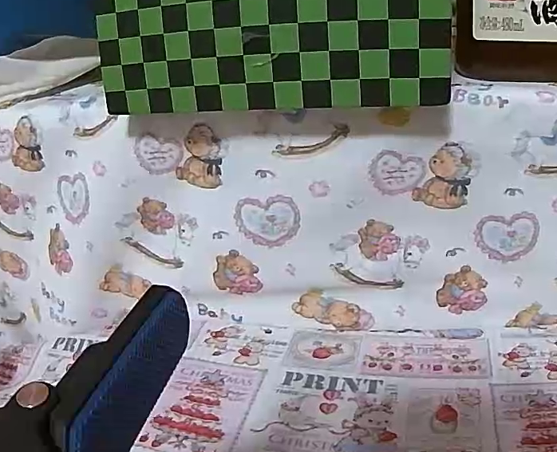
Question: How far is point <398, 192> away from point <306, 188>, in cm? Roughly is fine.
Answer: 5

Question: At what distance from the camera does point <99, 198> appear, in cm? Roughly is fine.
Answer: 29

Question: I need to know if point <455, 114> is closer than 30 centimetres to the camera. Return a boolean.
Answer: true

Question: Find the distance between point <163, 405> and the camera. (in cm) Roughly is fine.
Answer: 25

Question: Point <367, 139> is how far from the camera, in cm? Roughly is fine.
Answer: 24

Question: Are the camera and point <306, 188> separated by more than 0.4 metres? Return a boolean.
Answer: false

